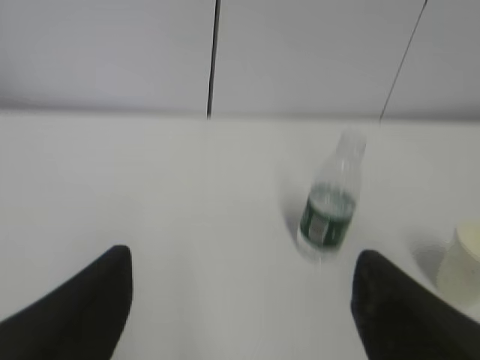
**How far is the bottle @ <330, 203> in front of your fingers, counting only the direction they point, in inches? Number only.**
11.0

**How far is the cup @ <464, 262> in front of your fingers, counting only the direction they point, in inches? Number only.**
9.5

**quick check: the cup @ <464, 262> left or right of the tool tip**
right

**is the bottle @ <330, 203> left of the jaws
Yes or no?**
No.

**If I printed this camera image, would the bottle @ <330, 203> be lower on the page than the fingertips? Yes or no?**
No.

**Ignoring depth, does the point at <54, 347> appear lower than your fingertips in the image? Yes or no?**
Yes.

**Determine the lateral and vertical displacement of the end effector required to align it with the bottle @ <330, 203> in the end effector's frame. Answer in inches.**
right by 3.9 and down by 4.6

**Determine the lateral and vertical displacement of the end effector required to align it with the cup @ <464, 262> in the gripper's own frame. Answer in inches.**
right by 9.4 and down by 6.6

